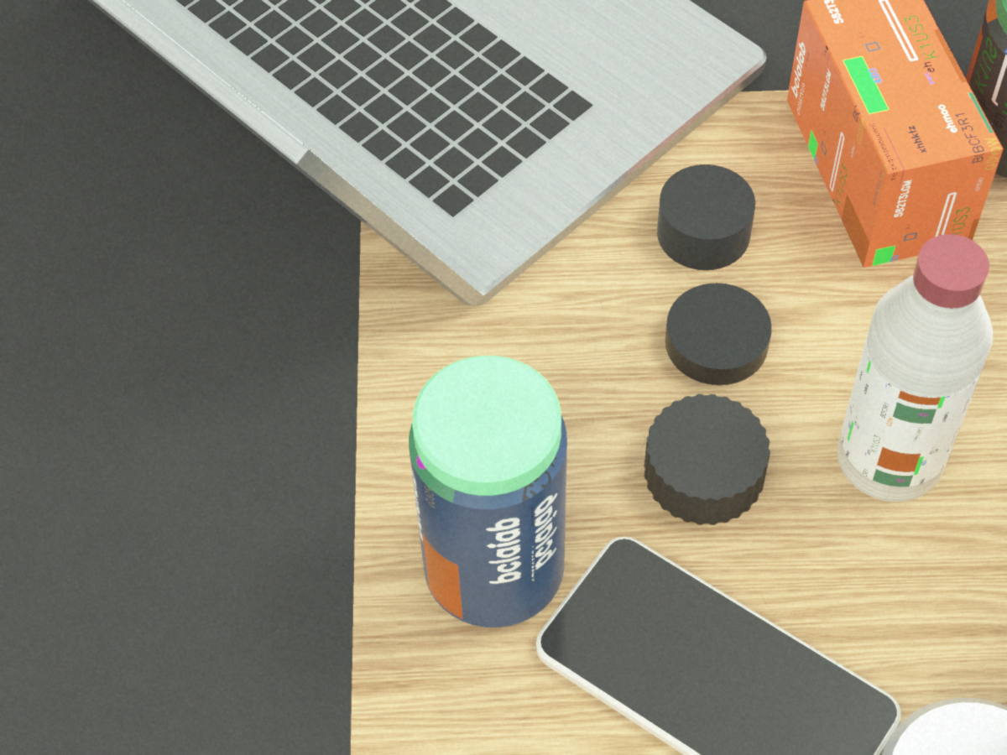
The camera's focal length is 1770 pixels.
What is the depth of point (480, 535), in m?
0.76
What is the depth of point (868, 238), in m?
0.94
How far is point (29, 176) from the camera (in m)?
1.00
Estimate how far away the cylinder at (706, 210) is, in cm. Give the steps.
Physical size: about 5.8 cm
Endpoints: (701, 270), (710, 164)
Size in pixels = sqrt((710 - 701)^2 + (270 - 164)^2) = 106 px
Depth = focal length * physical size / size in pixels = 1770 * 5.8 / 106 = 96.8 cm
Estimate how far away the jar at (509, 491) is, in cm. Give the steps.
Physical size: about 6.5 cm
Endpoints: (414, 491), (566, 491)
Size in pixels = 566 - 414 = 152 px
Depth = focal length * physical size / size in pixels = 1770 * 6.5 / 152 = 75.7 cm
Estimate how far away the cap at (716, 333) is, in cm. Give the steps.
Physical size: about 5.3 cm
Endpoints: (666, 328), (770, 340)
Size in pixels = sqrt((770 - 666)^2 + (340 - 328)^2) = 105 px
Depth = focal length * physical size / size in pixels = 1770 * 5.3 / 105 = 89.3 cm
